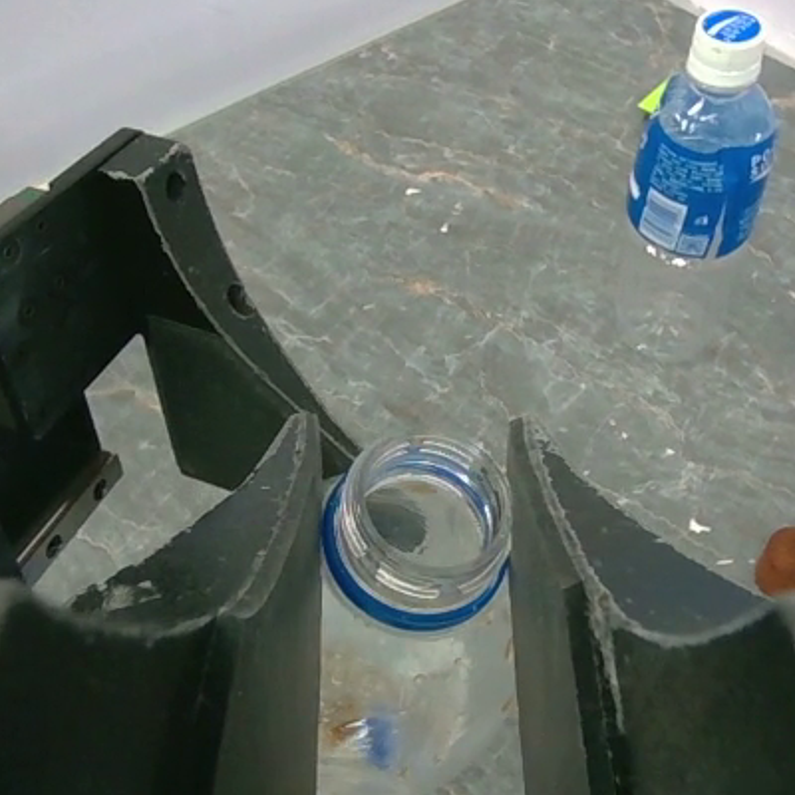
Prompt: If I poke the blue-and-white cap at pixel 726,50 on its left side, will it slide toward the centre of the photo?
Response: no

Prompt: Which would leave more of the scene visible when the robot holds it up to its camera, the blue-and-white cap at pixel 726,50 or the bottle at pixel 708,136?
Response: the blue-and-white cap

